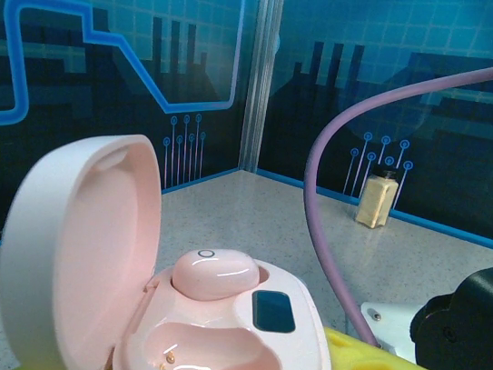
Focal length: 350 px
If the lid located at (380, 170) tows the pink earbud located at (205, 275) behind it, which way is the pair heading in the image, right or left?
A) right
B) left
A
In a NumPy image array indexed as img[row, col] with row 0 at the top, is the row index of the pink earbud located at (205, 275) smaller than that of the lid located at (380, 170)?
A) yes
B) no
B
Under the convention that brightness falls off with distance from the lens in a depth image, which object shows up more dimly, the pink earbud located at (205, 275) or the lid located at (380, 170)?
A) the lid
B) the pink earbud
A
Towing the pink earbud located at (205, 275) and the lid located at (380, 170) away from the lens together, is the pink earbud located at (205, 275) the trailing one?
A) no
B) yes
B
After a horizontal mirror of the image, is the pink earbud located at (205, 275) found to the left or right of the lid located at (380, 170)?
A) right
B) left
A
